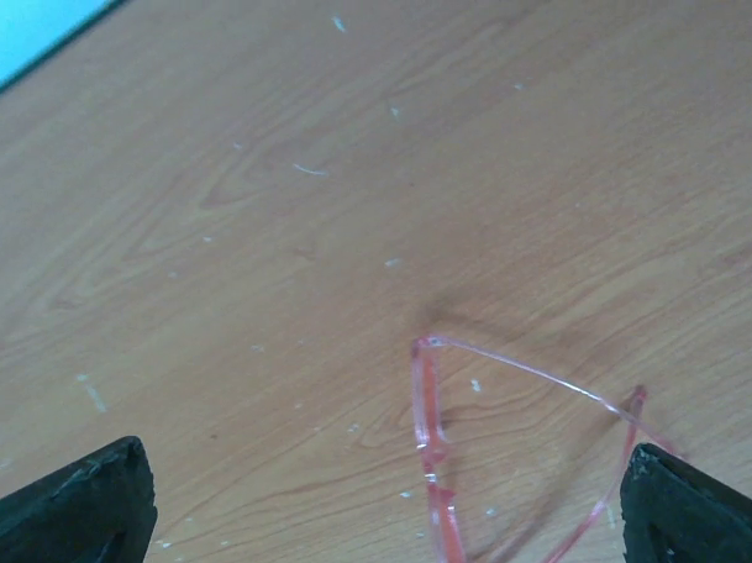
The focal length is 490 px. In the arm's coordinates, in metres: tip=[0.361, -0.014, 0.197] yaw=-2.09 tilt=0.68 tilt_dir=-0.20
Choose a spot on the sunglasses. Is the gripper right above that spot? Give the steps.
Sunglasses: pixel (426, 420)
Going straight down, the gripper lands at: (470, 401)
Gap right in the picture ≈ -0.025 m
Gap up in the picture ≈ -0.011 m
Picture right, in the arm's axes = (cos(yaw), sin(yaw)) = (cos(-2.09), sin(-2.09)) = (-0.496, -0.868)
Picture up, in the arm's axes = (-sin(yaw), cos(yaw)) = (0.868, -0.496)
Move = gap right × picture right + gap up × picture up = -0.025 × (-0.496, -0.868) + (-0.011) × (0.868, -0.496) = (0.003, 0.027) m
New position = tip + move = (0.361, -0.014) + (0.003, 0.027) = (0.364, 0.013) m
Length of the move = √(0.003² + 0.027²) = 0.027 m
Lined up (within 0.02 m)? 0.027 ≥ 0.02, so no
